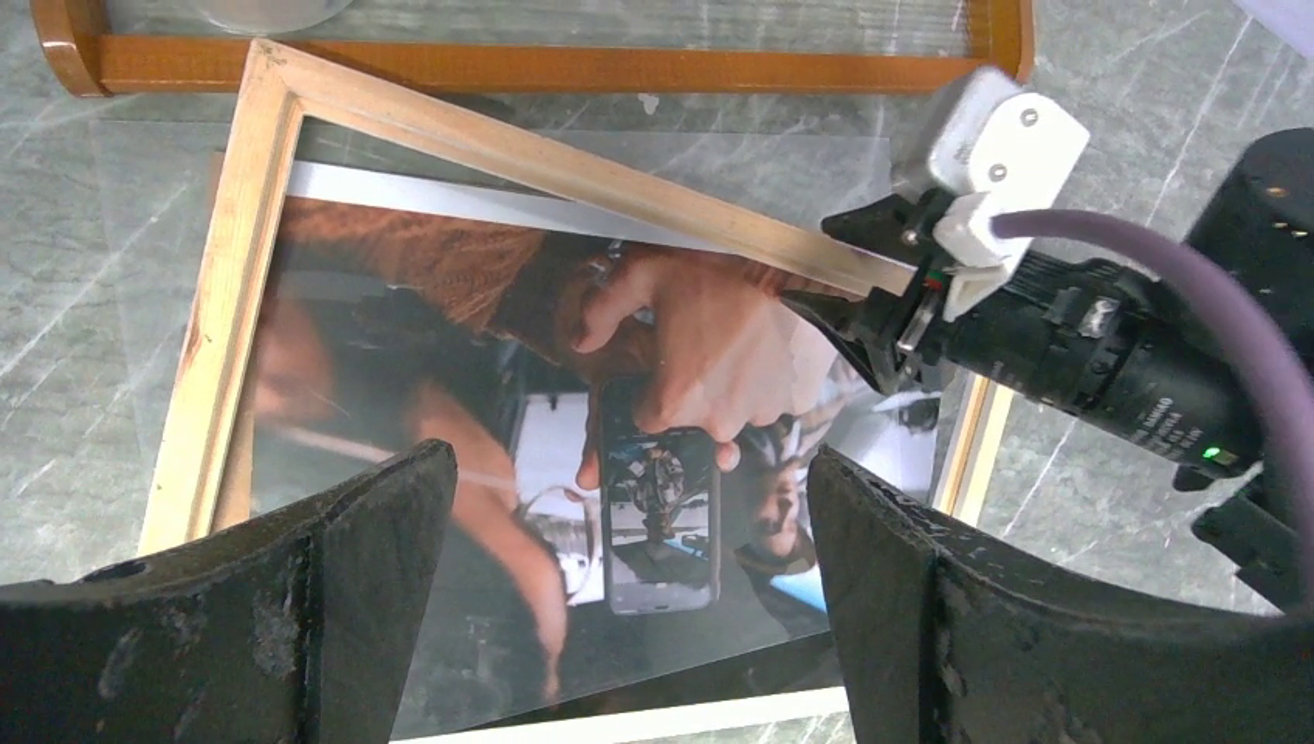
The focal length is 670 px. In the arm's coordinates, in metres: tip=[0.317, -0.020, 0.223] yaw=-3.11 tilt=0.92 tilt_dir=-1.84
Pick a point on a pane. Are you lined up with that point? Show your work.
Pane: pixel (919, 30)
Spot straight below the gripper: (494, 400)
Error right in the picture ~ 0.260 m
Error up in the picture ~ 0.233 m
Picture right, in the arm's axes = (cos(yaw), sin(yaw)) = (cos(-3.11), sin(-3.11)) = (-1.000, -0.032)
Picture up, in the arm's axes = (-sin(yaw), cos(yaw)) = (0.032, -1.000)
Move = error right * picture right + error up * picture up = 0.260 * (-1.000, -0.032) + 0.233 * (0.032, -1.000) = (-0.253, -0.241) m
Goal = tip + move = (0.317, -0.020) + (-0.253, -0.241) = (0.064, -0.261) m
Distance to move = sqrt((-0.253)**2 + (-0.241)**2) = 0.349 m
Lined up (within 0.02 m)? 0.349 >= 0.02, so no
